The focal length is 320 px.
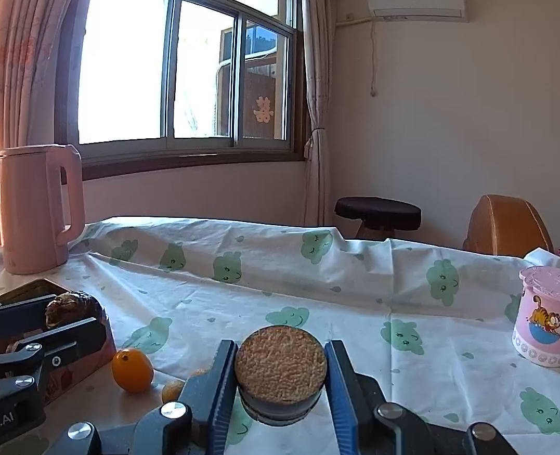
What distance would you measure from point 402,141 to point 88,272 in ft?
7.70

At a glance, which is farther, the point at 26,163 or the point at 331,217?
the point at 331,217

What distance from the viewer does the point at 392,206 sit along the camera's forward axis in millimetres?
2079

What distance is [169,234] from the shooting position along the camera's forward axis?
479 millimetres

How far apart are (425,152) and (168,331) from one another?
92.68 inches

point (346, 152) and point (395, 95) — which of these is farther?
point (346, 152)

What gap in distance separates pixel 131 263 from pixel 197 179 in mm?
1246

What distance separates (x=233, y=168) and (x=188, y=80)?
590mm

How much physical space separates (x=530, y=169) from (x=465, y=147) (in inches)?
20.78

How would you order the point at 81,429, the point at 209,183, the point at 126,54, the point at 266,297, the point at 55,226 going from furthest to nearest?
the point at 209,183 > the point at 126,54 > the point at 55,226 > the point at 266,297 > the point at 81,429

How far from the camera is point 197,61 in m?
1.63

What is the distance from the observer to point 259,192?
2087mm

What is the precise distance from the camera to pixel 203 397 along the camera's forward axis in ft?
0.26

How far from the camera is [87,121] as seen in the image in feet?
3.83

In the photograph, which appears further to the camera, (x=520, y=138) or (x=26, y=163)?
(x=520, y=138)

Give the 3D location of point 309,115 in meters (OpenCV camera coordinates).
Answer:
(0.223, -0.869, 2.364)

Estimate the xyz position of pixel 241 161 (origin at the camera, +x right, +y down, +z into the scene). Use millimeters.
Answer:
(-234, -403, 1902)

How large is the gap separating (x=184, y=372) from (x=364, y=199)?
7.075 ft

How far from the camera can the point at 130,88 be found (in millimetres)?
1321

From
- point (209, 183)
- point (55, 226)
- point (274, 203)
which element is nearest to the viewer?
point (55, 226)

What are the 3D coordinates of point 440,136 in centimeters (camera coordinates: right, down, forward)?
(118.7, -70.9, 210.8)

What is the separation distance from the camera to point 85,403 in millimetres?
186

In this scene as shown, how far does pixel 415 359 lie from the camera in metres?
0.26
